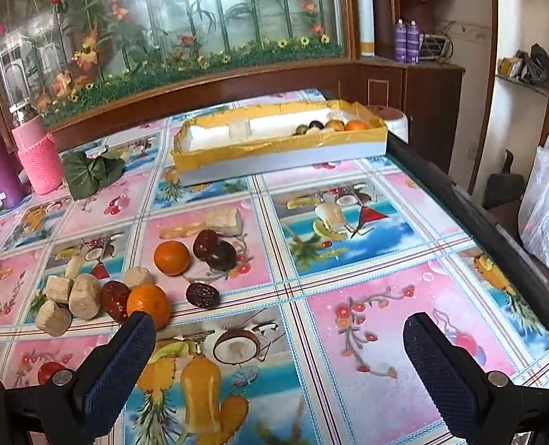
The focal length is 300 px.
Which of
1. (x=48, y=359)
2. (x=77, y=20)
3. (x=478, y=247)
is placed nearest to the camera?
(x=48, y=359)

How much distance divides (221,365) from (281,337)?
0.047m

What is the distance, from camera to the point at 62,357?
19.1 cm

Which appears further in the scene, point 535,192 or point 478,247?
point 535,192

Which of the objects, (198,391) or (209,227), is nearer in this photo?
(198,391)

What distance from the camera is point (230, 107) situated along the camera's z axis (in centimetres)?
59.1

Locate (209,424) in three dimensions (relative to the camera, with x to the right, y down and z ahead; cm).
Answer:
(-4.1, 12.5, 15.3)

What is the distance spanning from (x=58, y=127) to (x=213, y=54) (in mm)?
821

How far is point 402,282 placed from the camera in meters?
0.226

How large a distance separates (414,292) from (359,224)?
0.311ft

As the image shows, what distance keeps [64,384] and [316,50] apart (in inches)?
59.22

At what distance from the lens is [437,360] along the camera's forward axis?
0.076 m

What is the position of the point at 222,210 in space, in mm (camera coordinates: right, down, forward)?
(-51, -12, 292)

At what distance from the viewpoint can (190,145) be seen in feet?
1.603

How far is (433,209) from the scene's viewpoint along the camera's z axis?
29.4 centimetres

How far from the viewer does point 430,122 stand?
135.5 centimetres

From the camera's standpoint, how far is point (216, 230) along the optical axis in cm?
28.8

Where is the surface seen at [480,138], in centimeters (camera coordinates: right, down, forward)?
(88.4, -36.6, 103.1)

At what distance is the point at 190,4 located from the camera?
41.28 inches

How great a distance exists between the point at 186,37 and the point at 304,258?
131.4 centimetres

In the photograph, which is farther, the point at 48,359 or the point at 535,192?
the point at 535,192

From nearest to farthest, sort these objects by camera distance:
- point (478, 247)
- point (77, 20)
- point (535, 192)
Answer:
point (478, 247)
point (535, 192)
point (77, 20)

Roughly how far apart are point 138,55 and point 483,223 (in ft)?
4.736
